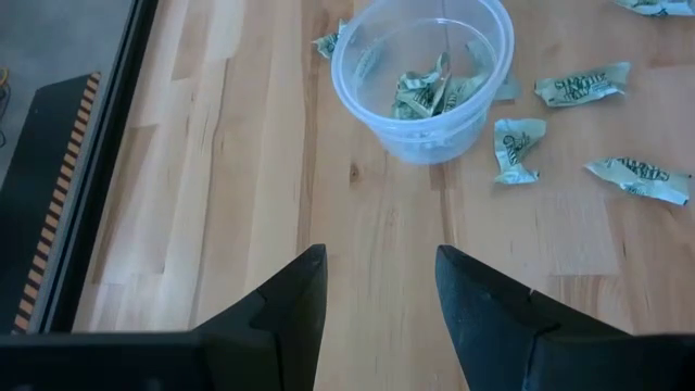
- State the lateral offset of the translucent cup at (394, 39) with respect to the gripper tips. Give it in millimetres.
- Right 21 millimetres.
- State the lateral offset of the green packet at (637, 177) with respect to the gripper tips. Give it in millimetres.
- Right 168 millimetres.
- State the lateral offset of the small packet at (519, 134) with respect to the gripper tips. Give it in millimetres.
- Right 110 millimetres.
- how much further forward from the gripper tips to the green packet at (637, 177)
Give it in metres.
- 0.112 metres.
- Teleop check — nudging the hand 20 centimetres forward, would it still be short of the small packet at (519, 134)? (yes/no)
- No.
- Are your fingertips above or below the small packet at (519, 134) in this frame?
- Below.
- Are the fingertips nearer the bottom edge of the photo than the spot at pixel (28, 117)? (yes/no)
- Yes.
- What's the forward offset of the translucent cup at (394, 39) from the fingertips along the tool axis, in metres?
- 0.178 metres.
